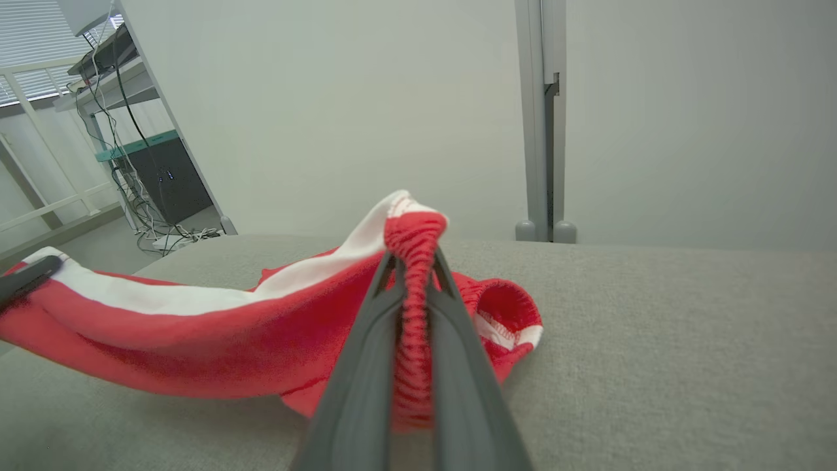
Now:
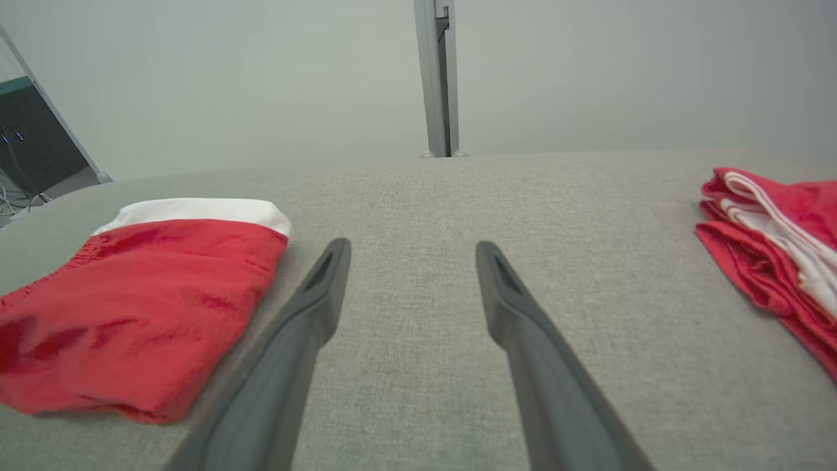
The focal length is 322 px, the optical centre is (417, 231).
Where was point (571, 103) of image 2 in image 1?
[710, 175]
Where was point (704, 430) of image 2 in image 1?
out of view
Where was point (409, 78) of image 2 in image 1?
[510, 145]
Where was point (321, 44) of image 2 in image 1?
[423, 112]
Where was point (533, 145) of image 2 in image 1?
[656, 219]
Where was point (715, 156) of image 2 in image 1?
out of view
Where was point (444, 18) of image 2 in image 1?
[554, 84]
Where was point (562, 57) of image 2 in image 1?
[698, 124]
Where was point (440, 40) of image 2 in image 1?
[547, 106]
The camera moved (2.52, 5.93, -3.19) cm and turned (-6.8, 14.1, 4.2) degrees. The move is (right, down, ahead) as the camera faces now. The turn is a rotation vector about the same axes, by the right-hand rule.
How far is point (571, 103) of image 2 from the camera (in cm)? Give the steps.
In image 1: (710, 175)
Lens distortion: too large to triangulate
Estimated depth: about 58.1 cm
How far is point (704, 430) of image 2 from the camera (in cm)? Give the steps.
In image 1: out of view, so can't triangulate
Estimated depth: about 12.7 cm
